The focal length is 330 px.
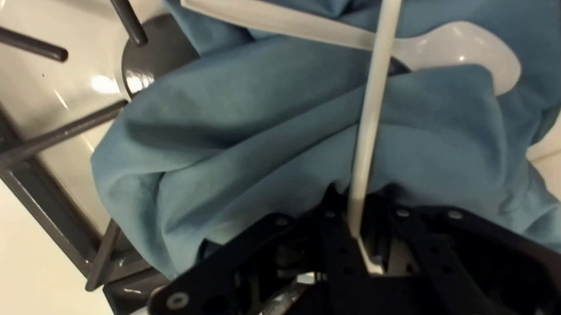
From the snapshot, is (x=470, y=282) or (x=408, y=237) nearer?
(x=470, y=282)

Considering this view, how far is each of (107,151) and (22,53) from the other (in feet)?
0.35

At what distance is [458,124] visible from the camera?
0.460 feet

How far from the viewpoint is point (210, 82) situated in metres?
0.14

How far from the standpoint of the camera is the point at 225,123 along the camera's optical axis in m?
0.14

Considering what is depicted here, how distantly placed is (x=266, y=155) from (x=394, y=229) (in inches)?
2.22

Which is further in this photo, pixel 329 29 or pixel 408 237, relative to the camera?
pixel 329 29

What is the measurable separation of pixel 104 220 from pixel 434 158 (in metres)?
0.22

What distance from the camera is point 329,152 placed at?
0.13m

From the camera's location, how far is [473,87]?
0.470 ft

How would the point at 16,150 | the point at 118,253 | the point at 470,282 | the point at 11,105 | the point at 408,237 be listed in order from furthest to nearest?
the point at 118,253 > the point at 11,105 > the point at 16,150 > the point at 408,237 > the point at 470,282

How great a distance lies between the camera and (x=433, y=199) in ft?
0.46

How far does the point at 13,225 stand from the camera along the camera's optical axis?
23.3 centimetres

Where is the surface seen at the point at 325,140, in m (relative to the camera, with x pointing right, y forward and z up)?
(0.018, 0.135, 0.007)

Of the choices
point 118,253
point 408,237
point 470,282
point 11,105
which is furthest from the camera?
point 118,253

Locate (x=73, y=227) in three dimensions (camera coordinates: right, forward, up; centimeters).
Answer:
(-14.5, 23.5, -4.9)

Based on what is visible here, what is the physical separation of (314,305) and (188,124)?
92 mm

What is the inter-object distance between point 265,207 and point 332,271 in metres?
0.05

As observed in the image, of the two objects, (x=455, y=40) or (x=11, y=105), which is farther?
(x=11, y=105)

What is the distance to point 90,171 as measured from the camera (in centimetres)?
22.2

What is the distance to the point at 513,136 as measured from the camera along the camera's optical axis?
6.32 inches

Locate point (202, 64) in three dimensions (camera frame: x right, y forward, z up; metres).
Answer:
(-0.033, 0.141, 0.039)

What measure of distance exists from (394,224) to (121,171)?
0.11 metres
